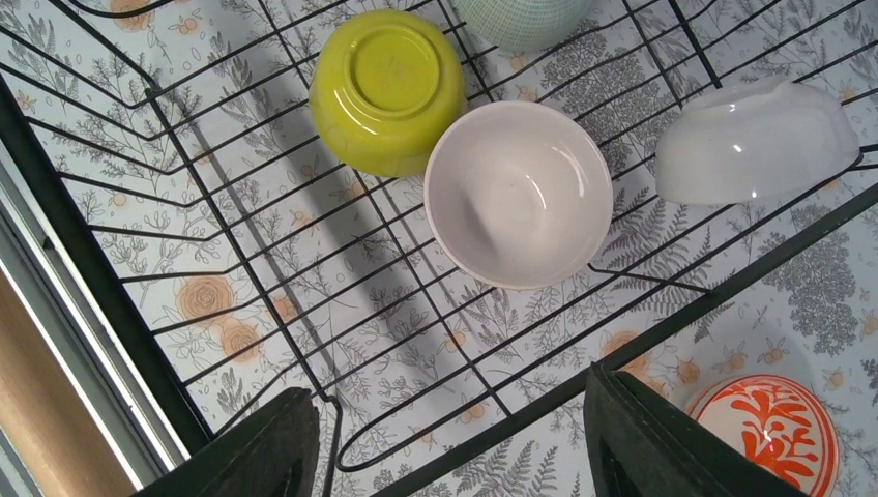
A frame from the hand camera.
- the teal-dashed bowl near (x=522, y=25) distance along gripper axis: 277mm
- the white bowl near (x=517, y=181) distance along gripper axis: 239mm
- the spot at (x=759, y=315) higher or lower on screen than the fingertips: Higher
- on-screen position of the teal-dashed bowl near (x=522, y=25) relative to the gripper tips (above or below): Above
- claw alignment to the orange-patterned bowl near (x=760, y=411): 245mm right, 191mm down
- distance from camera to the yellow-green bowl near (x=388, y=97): 276mm
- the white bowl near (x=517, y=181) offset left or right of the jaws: 46mm right
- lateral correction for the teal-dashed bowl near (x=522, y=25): Right
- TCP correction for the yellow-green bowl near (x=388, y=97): 40mm left, 40mm up
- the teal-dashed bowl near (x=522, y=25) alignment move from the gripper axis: 47mm right, 82mm up
